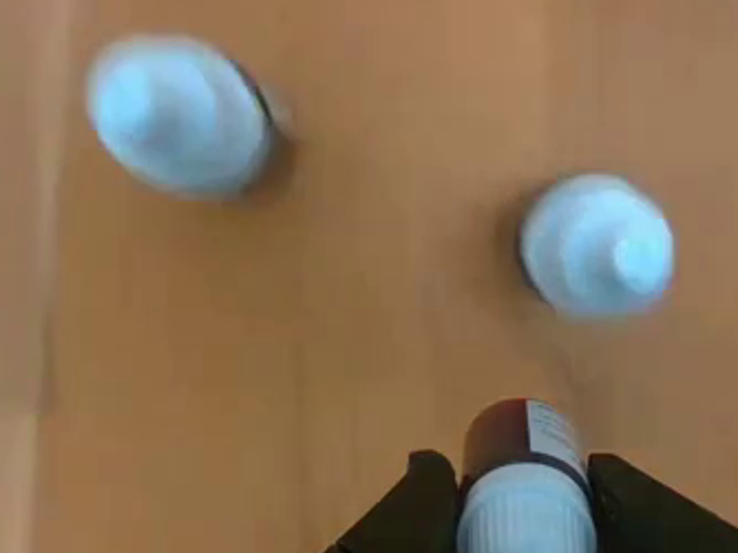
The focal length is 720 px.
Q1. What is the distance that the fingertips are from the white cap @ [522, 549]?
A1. 0.02 m

